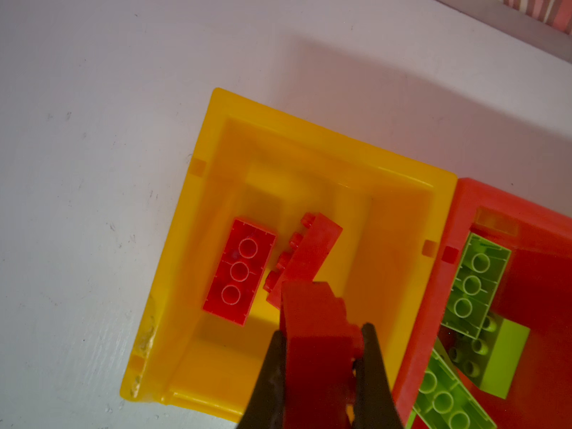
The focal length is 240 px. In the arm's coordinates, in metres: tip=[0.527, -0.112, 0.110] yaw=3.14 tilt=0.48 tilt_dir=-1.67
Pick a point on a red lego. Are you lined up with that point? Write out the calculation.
Red lego: at (251, 242)
Spot straight below the gripper: (289, 350)
Gap right in the picture ≈ -0.022 m
Gap up in the picture ≈ 0.032 m
Picture right, in the arm's axes = (cos(yaw), sin(yaw)) = (cos(3.14), sin(3.14)) = (-1.000, 0.002)
Picture up, in the arm's axes = (-sin(yaw), cos(yaw)) = (-0.002, -1.000)
Move = gap right × picture right + gap up × picture up = -0.022 × (-1.000, 0.002) + 0.032 × (-0.002, -1.000) = (0.022, -0.032) m
Target = tip + move = (0.527, -0.112) + (0.022, -0.032) = (0.549, -0.144) m
Distance to move = √(0.022² + (-0.032)²) = 0.039 m
Lined up (within 0.02 m)? 0.039 ≥ 0.02, so no
